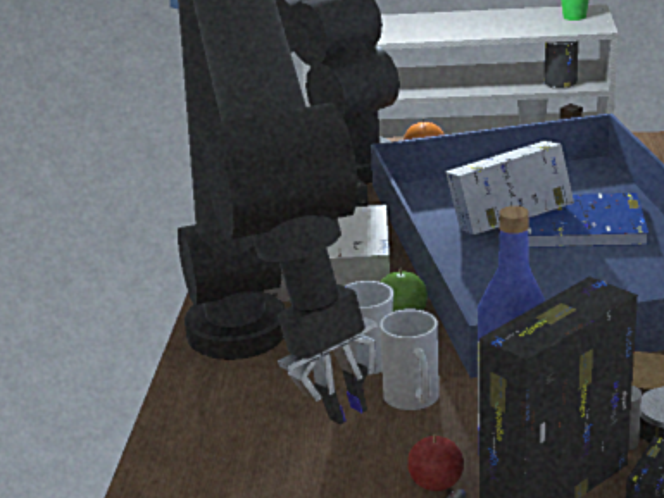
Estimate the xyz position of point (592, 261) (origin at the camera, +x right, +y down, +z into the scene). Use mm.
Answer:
(368, 18, 1898)

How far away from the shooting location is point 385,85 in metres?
2.159

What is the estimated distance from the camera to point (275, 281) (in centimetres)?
170.9

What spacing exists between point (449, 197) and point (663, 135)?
1.409ft

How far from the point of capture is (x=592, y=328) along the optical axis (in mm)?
1336

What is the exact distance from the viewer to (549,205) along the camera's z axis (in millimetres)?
1975

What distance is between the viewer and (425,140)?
84.77 inches

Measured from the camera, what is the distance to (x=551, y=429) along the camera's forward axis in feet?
4.405

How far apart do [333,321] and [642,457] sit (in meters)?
0.426

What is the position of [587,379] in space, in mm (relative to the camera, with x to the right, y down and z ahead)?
(260, 134, 1360)

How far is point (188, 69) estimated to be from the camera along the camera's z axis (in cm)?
152.5

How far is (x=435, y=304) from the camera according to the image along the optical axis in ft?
5.911

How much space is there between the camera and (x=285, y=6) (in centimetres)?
229.4

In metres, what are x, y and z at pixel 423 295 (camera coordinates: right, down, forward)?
(0.121, 0.062, 1.760)
